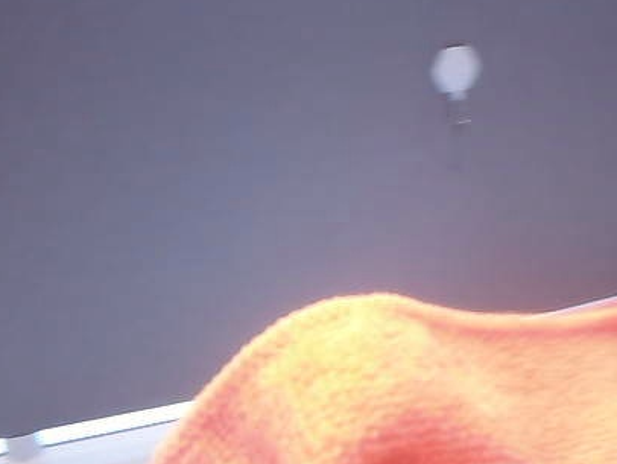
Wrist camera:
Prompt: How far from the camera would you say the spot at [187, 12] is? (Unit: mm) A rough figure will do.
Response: 410 millimeters.

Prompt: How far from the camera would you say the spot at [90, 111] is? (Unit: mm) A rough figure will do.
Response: 415 millimeters.

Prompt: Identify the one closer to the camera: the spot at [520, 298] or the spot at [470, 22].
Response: The spot at [470, 22].

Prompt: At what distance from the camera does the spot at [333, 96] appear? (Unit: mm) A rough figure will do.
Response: 453 millimeters.

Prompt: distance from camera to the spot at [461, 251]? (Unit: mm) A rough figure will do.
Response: 529 millimeters.

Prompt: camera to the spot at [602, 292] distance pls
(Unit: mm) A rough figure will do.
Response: 594 millimeters.

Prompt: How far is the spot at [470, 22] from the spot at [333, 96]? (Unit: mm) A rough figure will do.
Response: 105 millimeters.

